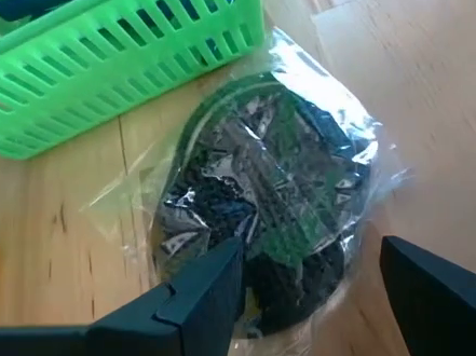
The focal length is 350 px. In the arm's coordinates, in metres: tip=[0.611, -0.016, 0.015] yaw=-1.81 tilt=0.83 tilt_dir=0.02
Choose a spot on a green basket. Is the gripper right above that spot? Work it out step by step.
Green basket: at (34, 81)
Where the gripper would land: (318, 248)
Offset right in the picture ≈ -0.089 m
Offset up in the picture ≈ 0.053 m
Picture right, in the arm's axes = (cos(yaw), sin(yaw)) = (cos(-1.81), sin(-1.81)) = (-0.237, -0.972)
Picture up, in the arm's axes = (-sin(yaw), cos(yaw)) = (0.972, -0.237)
Move = offset right * picture right + offset up * picture up = -0.089 * (-0.237, -0.972) + 0.053 * (0.972, -0.237) = (0.073, 0.074) m
New position = tip + move = (0.611, -0.016) + (0.073, 0.074) = (0.684, 0.058) m
Distance to move = sqrt(0.073^2 + 0.074^2) = 0.104 m
Lined up (within 0.02 m)? 0.104 >= 0.02, so no
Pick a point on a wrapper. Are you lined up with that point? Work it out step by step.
Wrapper: at (279, 167)
Where the gripper would land: (318, 248)
Offset right in the picture ≈ -0.012 m
Offset up in the picture ≈ 0.028 m
Picture right, in the arm's axes = (cos(yaw), sin(yaw)) = (cos(-1.81), sin(-1.81)) = (-0.237, -0.972)
Picture up, in the arm's axes = (-sin(yaw), cos(yaw)) = (0.972, -0.237)
Move = offset right * picture right + offset up * picture up = -0.012 * (-0.237, -0.972) + 0.028 * (0.972, -0.237) = (0.030, 0.005) m
New position = tip + move = (0.611, -0.016) + (0.030, 0.005) = (0.641, -0.011) m
Distance to move = sqrt(0.030^2 + 0.005^2) = 0.030 m
Lined up (within 0.02 m)? 0.030 >= 0.02, so no
